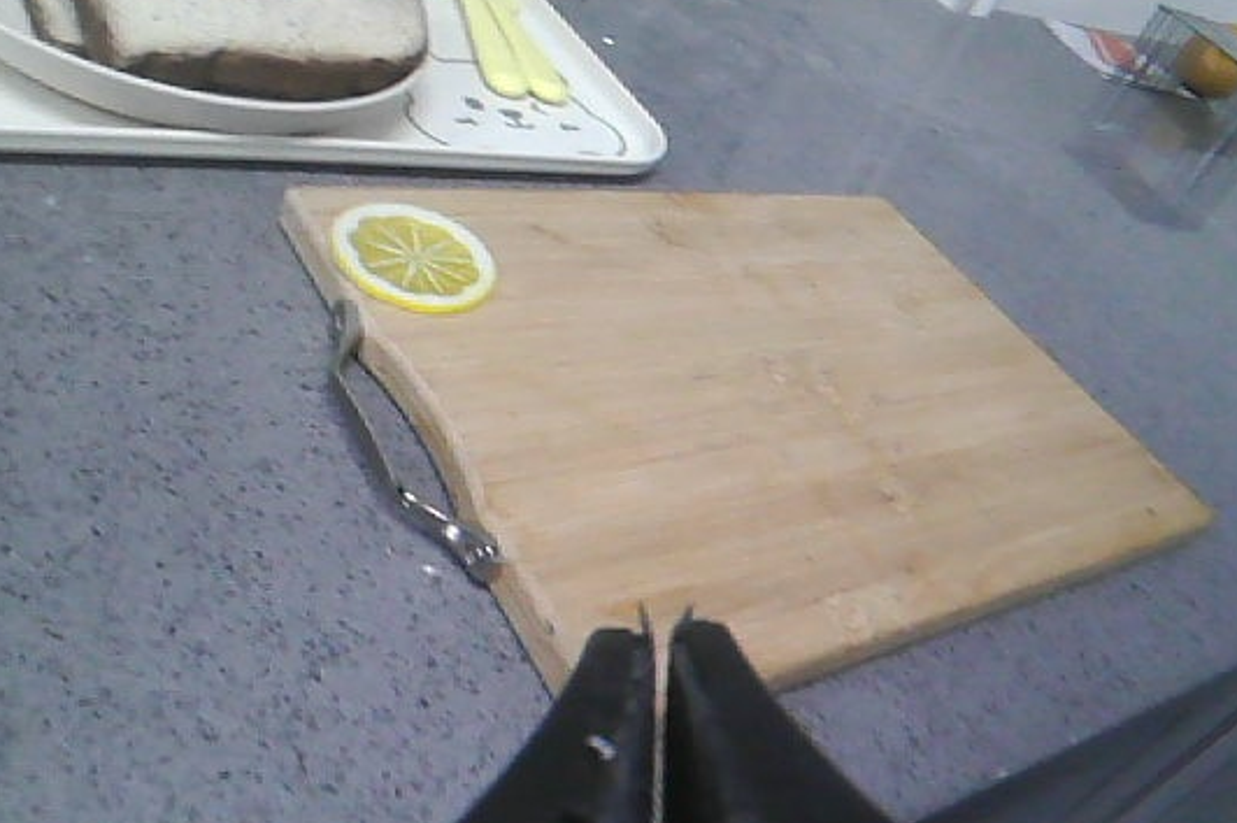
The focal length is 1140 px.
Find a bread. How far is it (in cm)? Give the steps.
Location: (233, 10)
Endpoints: (77, 13), (422, 13)
Apparent size = 422 - 77 = 345 px
Physical size ≈ 13.5 cm
Depth = focal length · physical size / apparent size = 1140 · 13.5 / 345 = 44.6 cm
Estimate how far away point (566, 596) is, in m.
0.32
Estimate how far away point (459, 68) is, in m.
0.56
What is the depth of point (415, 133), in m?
0.50
